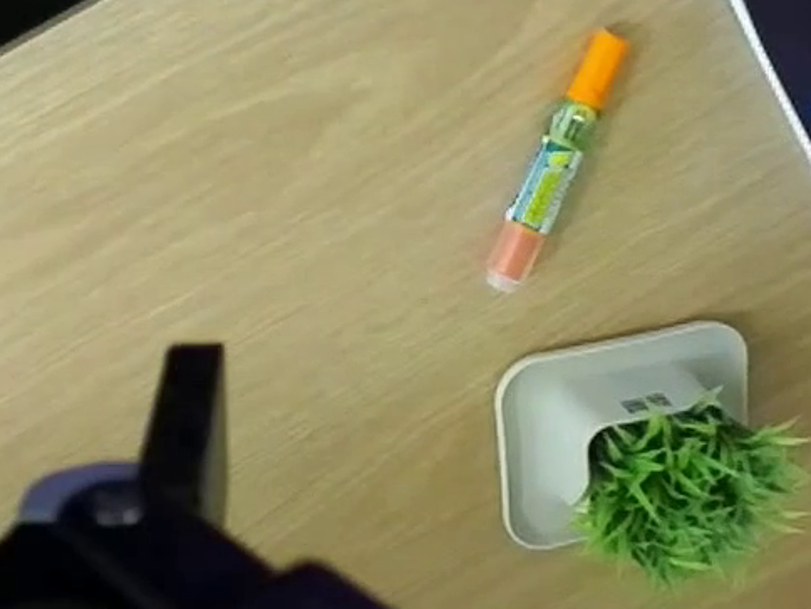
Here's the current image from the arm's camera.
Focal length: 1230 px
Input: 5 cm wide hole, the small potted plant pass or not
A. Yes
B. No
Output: B
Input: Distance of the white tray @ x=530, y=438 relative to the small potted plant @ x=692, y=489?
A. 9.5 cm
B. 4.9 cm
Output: A
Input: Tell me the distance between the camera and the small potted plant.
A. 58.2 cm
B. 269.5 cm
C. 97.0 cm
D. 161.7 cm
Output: A
